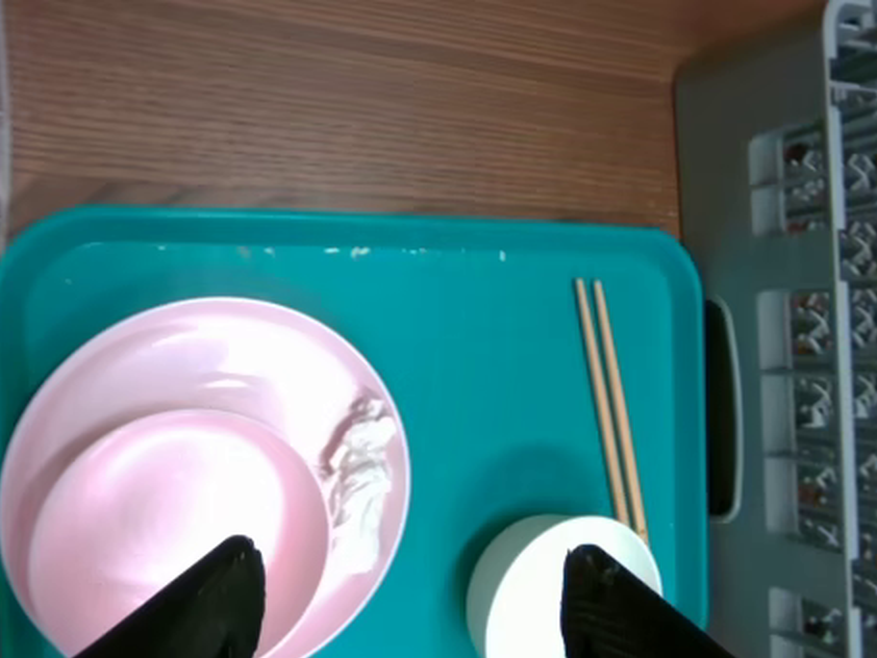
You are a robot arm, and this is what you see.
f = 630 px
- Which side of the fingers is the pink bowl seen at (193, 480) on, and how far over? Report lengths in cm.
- That's 10.6 centimeters left.
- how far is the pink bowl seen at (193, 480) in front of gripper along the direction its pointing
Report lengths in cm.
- 17.0 centimeters in the pointing direction.
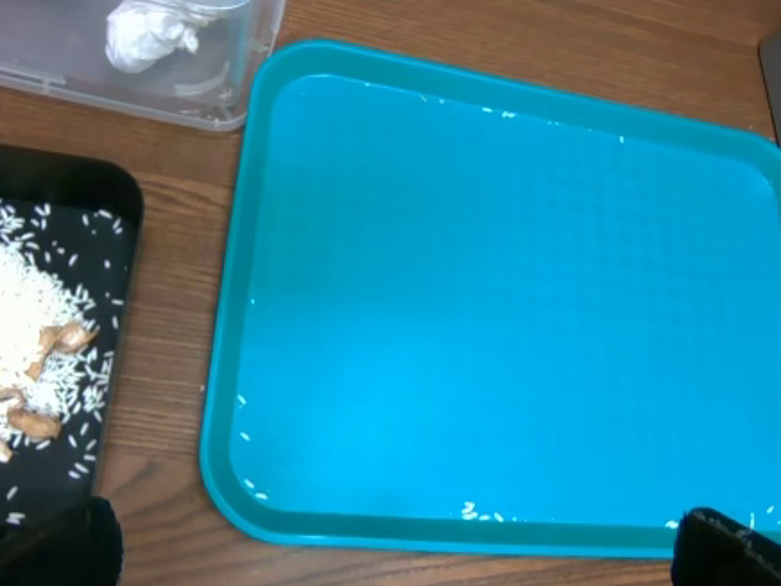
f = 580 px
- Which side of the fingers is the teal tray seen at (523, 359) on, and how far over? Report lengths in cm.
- That's 7.7 centimeters right.
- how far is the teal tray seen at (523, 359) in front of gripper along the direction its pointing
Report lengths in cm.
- 24.2 centimeters in the pointing direction.
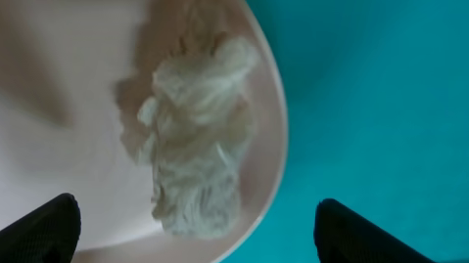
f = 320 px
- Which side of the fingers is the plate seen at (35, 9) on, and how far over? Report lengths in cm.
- That's 4.2 centimeters left.
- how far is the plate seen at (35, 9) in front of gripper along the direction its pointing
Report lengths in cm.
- 1.5 centimeters in the pointing direction.
